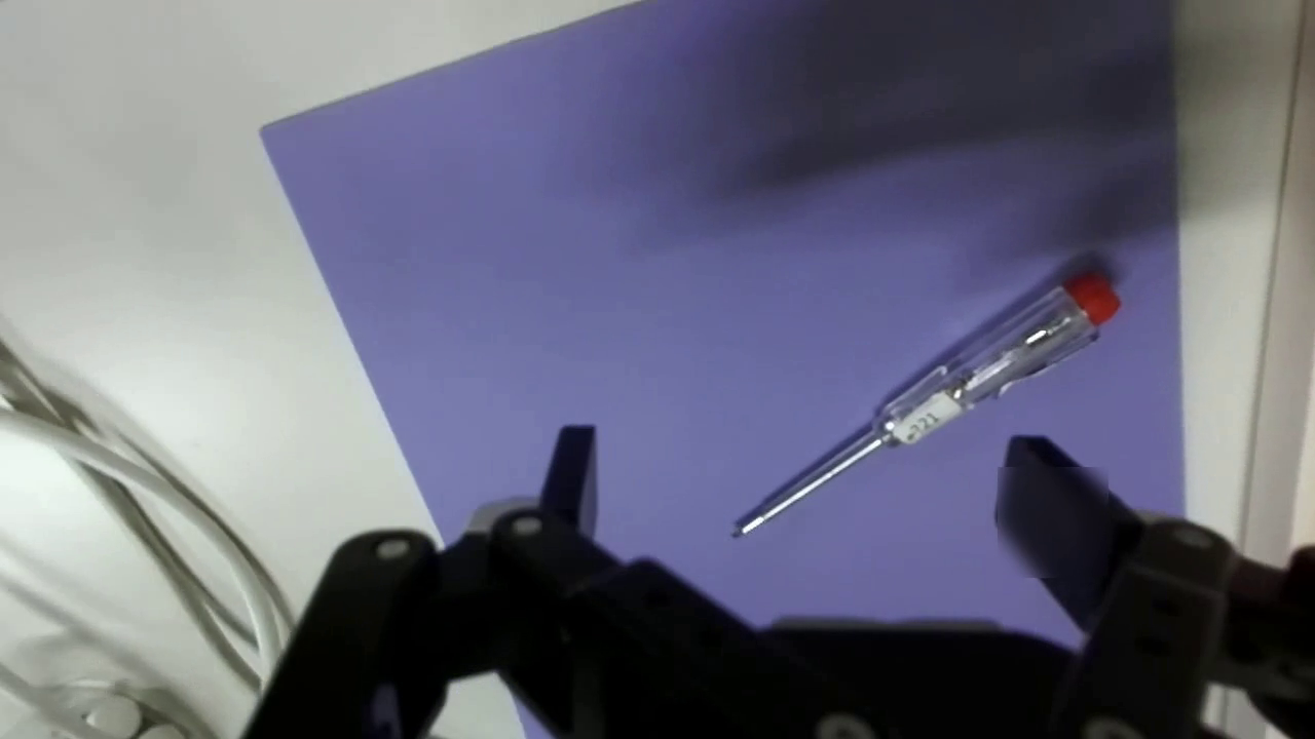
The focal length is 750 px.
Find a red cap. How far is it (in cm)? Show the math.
Location: (1092, 298)
Endpoints: (1079, 275), (1112, 317)
Apparent span = √((1112 - 1079)² + (317 - 275)²) = 53 px
Actual span ≈ 1.4 cm
Depth = focal length · actual span / apparent span = 750 · 1.4 / 53 = 19.8 cm
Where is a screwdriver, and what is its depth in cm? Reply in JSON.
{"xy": [926, 417], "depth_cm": 22.7}
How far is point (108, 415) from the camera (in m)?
0.30
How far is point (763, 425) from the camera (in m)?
0.25
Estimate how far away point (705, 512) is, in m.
0.27
